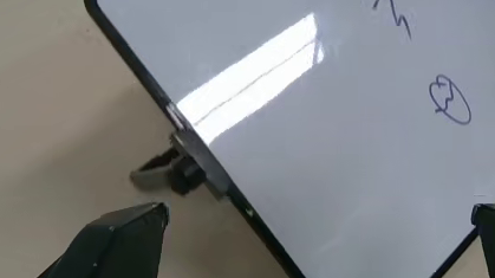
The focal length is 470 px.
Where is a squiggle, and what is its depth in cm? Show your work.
Location: (451, 99)
Endpoints: (430, 82), (470, 122)
Apparent size = √((470 - 430)² + (122 - 82)²) = 57 px
True size ≈ 3.1 cm
Distance = focal length · true size / apparent size = 470 · 3.1 / 57 = 25.6 cm
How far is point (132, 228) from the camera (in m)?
0.08
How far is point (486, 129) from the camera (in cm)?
24.8
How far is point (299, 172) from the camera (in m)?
0.21
